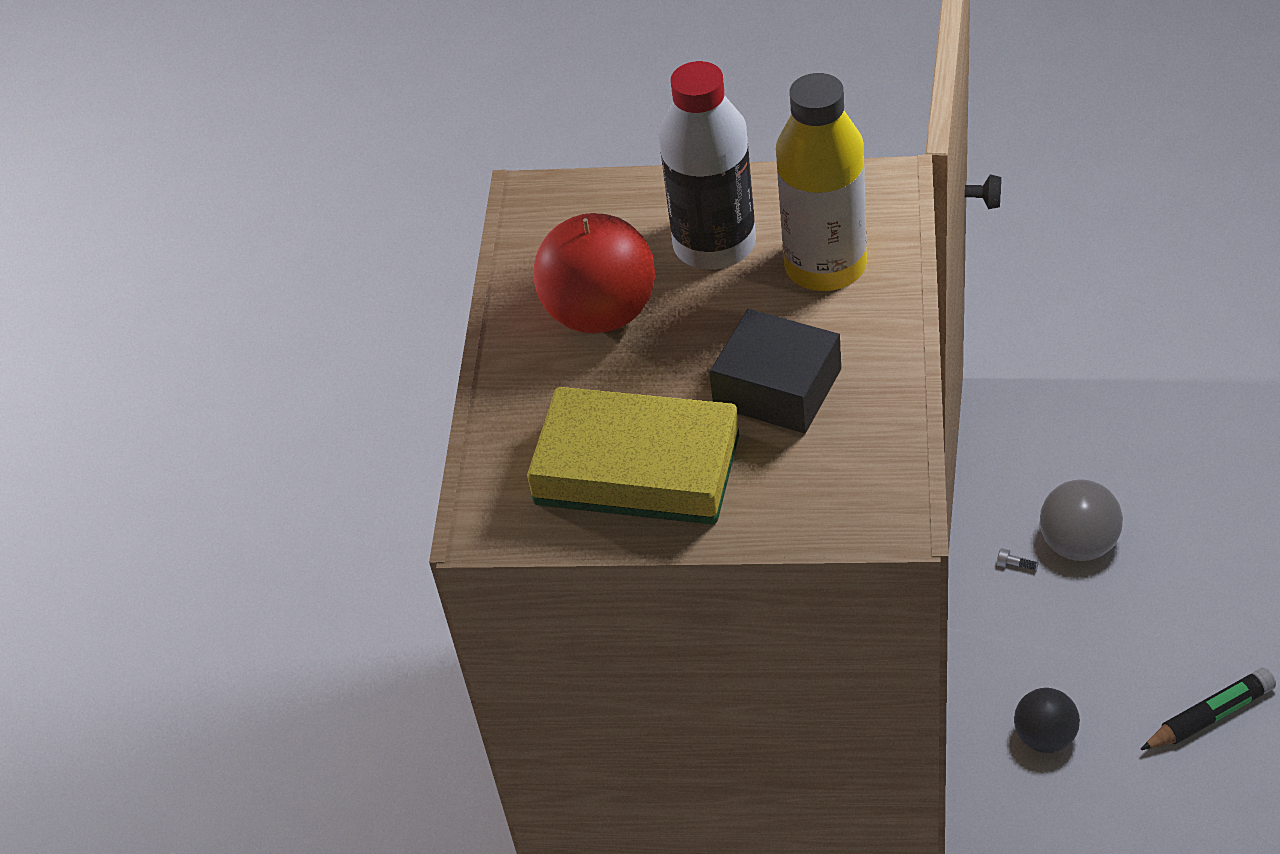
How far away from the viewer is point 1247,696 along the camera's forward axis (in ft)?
5.22

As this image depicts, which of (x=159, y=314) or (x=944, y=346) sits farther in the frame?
(x=159, y=314)

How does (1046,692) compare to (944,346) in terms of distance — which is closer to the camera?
(944,346)

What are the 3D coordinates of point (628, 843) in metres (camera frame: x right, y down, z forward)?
(-0.007, 0.270, 1.342)

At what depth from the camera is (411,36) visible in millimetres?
2261

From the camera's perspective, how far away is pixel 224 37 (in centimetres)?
229.5

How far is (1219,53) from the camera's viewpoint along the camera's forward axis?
210.3 cm

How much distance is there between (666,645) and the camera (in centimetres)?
116.8

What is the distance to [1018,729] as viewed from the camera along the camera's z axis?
62.09 inches

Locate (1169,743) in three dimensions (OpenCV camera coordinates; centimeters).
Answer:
(40.4, 24.1, 157.9)

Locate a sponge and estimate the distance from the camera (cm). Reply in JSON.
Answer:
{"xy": [634, 455], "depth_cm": 113.0}

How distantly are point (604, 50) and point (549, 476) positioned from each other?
1.17m

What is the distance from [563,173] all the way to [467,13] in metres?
1.01

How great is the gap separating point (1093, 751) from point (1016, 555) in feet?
0.64

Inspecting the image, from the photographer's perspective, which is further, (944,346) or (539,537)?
(944,346)

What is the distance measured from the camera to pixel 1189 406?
1.80 meters

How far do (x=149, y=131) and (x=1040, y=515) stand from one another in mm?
1062

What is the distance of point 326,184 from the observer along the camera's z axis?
2.12 m
